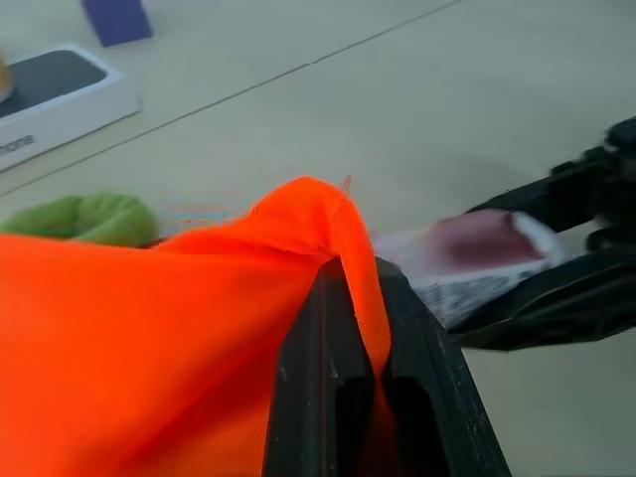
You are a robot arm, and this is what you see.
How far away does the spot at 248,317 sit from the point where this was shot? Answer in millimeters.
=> Roughly 100 millimeters.
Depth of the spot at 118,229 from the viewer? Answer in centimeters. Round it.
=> Roughly 19 centimeters.
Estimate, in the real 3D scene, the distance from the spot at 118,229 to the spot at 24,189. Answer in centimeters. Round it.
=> Roughly 10 centimeters.
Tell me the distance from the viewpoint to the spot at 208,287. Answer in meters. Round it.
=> Roughly 0.10 meters.
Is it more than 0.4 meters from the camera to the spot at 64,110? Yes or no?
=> No.
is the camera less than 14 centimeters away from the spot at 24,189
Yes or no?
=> No.
